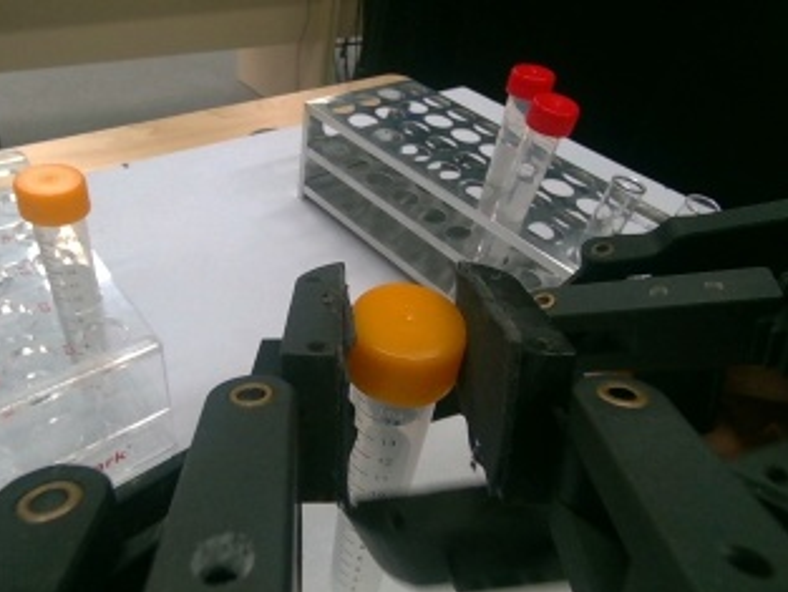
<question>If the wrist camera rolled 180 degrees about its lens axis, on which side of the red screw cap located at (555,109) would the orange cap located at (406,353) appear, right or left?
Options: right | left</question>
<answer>right</answer>
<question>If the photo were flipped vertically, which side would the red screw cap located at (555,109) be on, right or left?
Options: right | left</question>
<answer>right</answer>
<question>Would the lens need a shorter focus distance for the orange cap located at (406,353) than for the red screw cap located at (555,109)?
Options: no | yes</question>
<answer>yes</answer>
